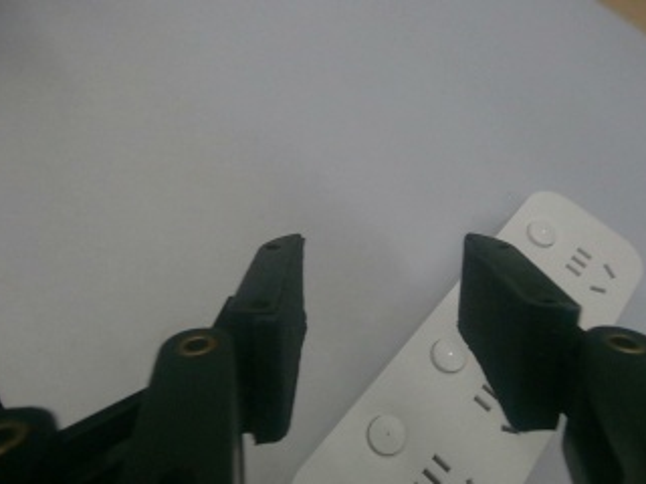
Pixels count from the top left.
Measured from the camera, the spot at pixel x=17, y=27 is 300 mm away.
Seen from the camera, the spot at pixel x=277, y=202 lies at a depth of 252 mm.
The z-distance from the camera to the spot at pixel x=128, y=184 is 248 mm.
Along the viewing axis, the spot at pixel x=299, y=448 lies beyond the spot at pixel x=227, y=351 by 124 mm.
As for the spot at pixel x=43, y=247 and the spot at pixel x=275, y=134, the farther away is the spot at pixel x=275, y=134.
